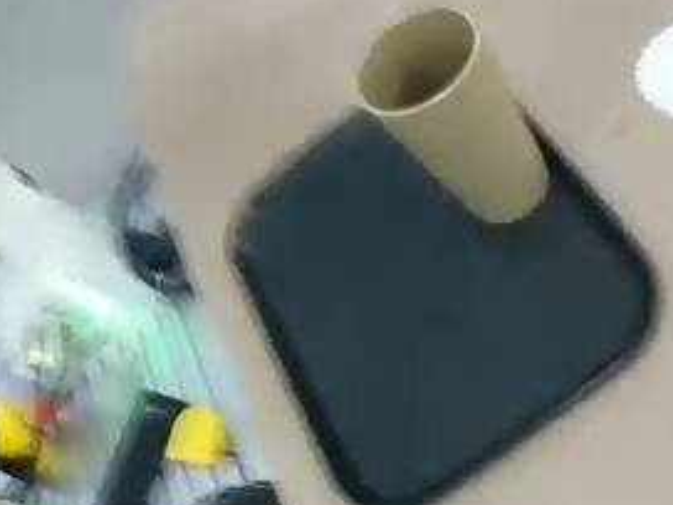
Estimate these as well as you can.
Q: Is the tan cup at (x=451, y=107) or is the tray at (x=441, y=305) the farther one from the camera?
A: The tray.
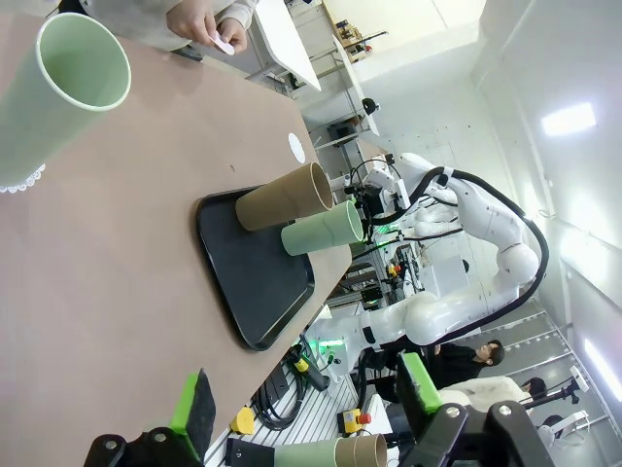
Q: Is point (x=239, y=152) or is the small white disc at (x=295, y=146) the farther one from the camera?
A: The small white disc at (x=295, y=146).
